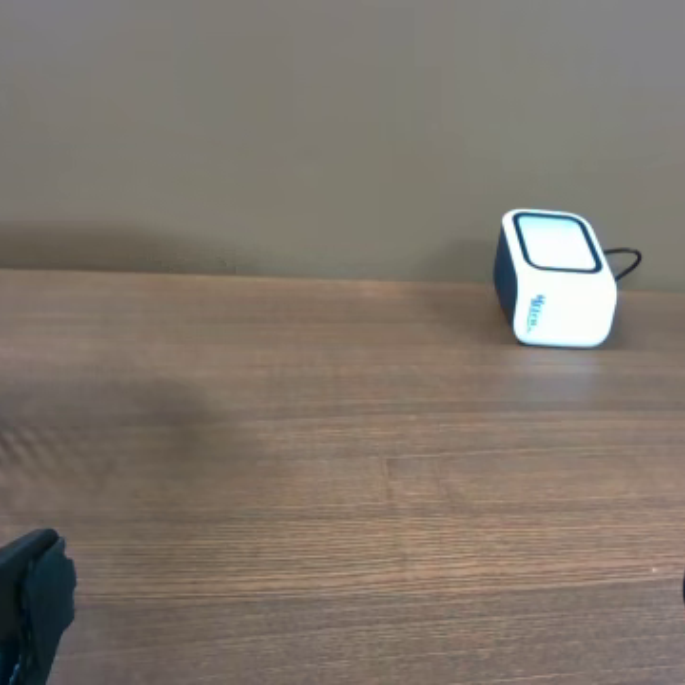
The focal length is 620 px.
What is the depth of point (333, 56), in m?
0.55
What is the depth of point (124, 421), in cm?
40.1
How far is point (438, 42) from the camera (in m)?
0.55
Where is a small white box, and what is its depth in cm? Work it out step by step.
Position in the image: (554, 278)
Edges: (493, 275), (613, 281)
Apparent size = √((613 - 493)² + (281 - 275)²) = 120 px
Real size ≈ 10.7 cm
Depth = focal length · real size / apparent size = 620 · 10.7 / 120 = 55.3 cm
